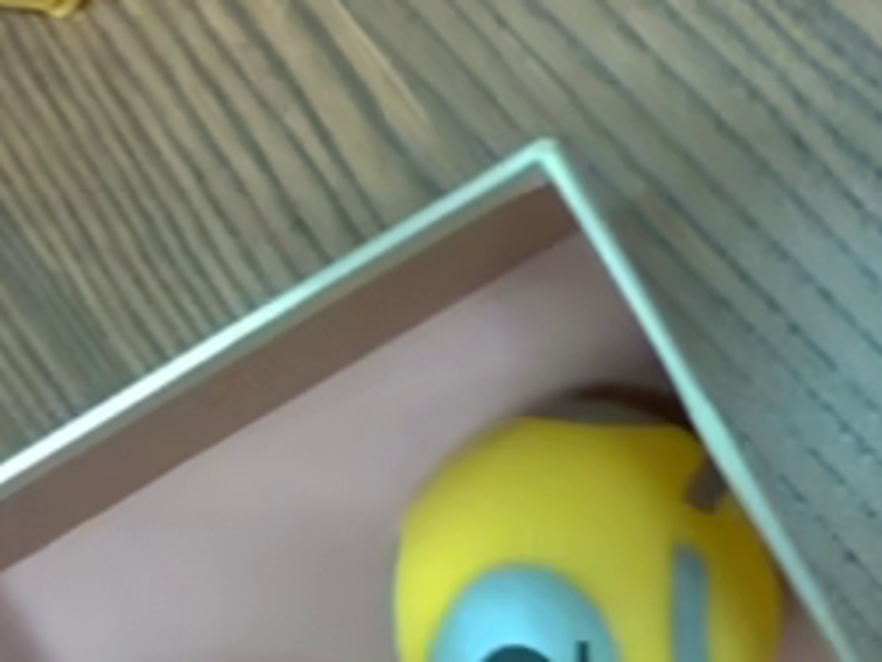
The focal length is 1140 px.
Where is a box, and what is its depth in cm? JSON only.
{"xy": [89, 660], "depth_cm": 21.5}
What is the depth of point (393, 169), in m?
0.204
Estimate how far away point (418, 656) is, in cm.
15.6
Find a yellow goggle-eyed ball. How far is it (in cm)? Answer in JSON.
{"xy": [586, 572], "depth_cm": 14.6}
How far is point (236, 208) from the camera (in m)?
0.208
